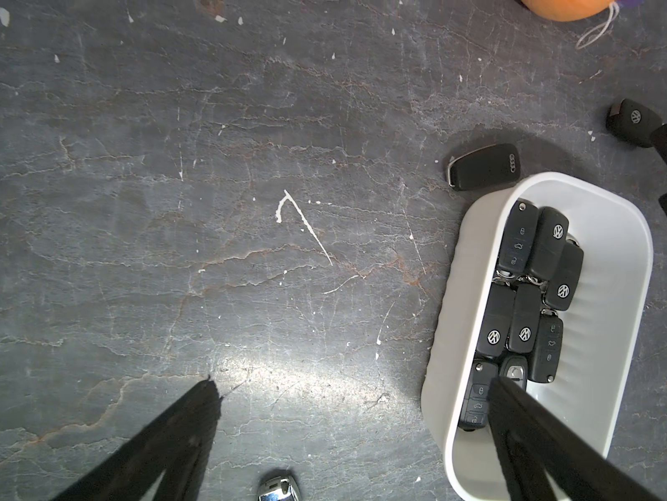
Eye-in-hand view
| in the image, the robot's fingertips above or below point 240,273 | below |
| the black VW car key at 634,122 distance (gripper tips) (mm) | 388 |
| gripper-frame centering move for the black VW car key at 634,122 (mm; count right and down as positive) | [293, -59] |
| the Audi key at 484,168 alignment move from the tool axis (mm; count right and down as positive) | [117, -29] |
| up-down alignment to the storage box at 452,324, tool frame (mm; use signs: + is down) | 74 |
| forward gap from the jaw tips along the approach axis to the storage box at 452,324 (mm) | 114 |
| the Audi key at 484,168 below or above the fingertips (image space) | above |
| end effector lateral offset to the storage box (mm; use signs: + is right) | 82 |
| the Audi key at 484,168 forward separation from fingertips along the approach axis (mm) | 187 |
